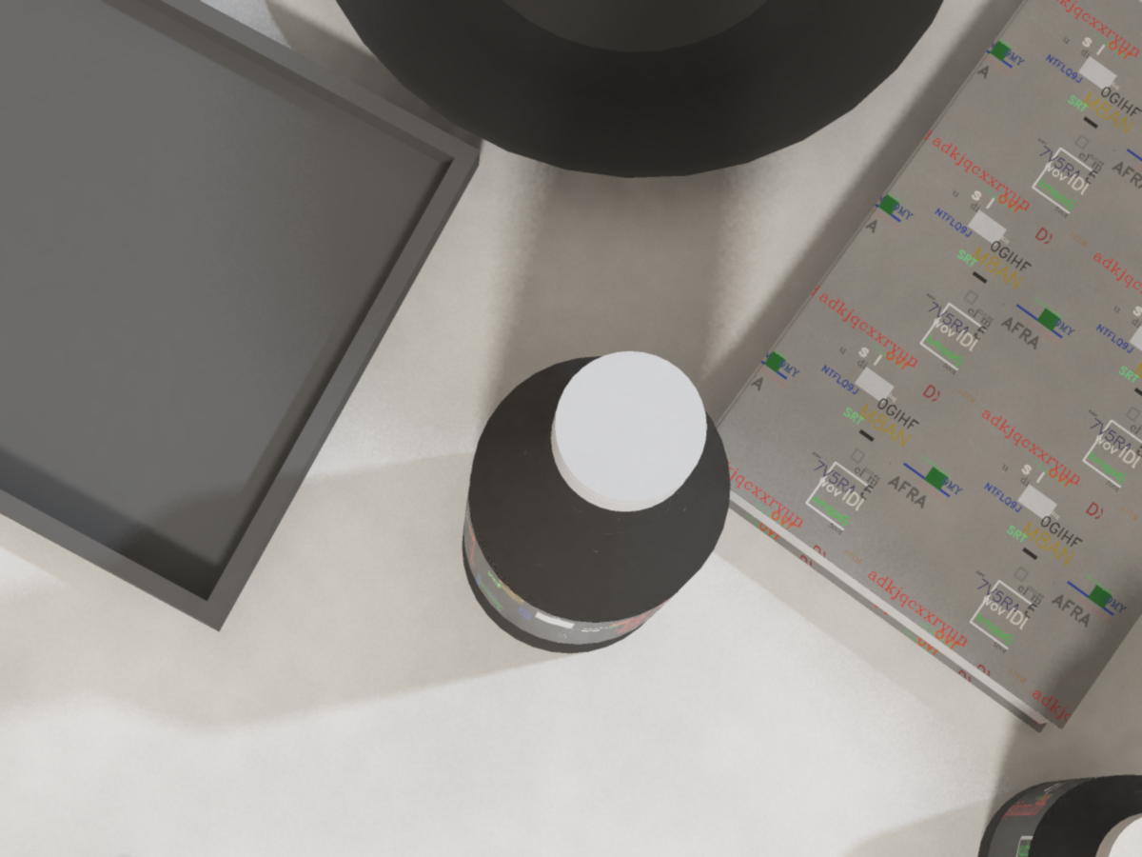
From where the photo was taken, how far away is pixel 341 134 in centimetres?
79.3

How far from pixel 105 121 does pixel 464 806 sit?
0.710 ft

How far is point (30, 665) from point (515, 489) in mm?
209

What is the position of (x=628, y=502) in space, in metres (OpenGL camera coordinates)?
(0.011, -0.015, -0.554)

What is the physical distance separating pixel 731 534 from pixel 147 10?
222mm

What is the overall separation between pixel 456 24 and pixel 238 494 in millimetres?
146

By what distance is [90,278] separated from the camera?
30.83 inches

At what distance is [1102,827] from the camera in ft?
2.25

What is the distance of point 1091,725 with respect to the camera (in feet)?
2.57

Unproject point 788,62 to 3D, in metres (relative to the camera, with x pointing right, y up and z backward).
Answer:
(0.061, 0.103, -0.793)

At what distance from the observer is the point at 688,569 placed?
2.097 feet

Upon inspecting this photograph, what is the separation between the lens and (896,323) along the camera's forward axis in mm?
768

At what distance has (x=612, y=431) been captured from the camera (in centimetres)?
55.4

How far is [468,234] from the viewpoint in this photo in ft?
2.60
